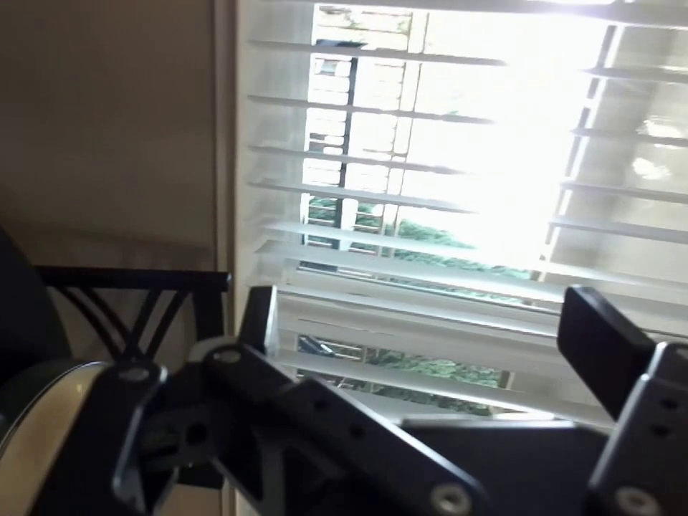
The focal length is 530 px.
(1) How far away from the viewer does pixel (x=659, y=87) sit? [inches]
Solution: The camera is 28.9in from pixel (x=659, y=87).
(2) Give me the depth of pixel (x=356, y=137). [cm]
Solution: It's 83.6cm away.
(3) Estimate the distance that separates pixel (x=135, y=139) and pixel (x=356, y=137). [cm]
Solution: I'd say 35.4cm.
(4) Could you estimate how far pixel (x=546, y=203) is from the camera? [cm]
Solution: The camera is 83.0cm from pixel (x=546, y=203).
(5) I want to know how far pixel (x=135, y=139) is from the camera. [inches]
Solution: Looks like 32.6in.
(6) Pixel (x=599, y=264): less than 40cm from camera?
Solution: No
